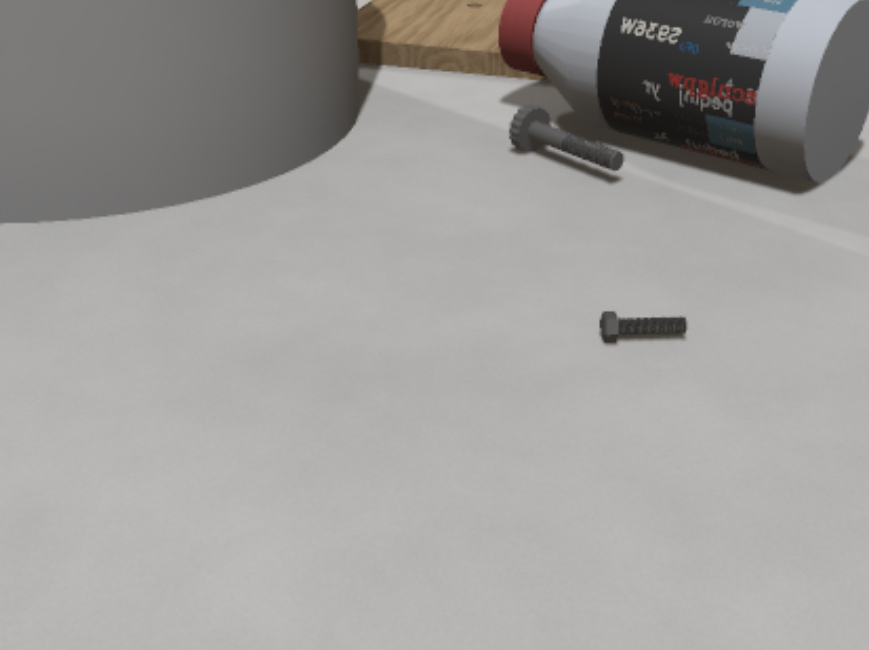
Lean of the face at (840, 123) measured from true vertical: 0 degrees
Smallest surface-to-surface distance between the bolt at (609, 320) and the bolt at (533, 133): 8.8 cm
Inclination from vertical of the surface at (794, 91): 12 degrees
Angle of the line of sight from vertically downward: 61 degrees
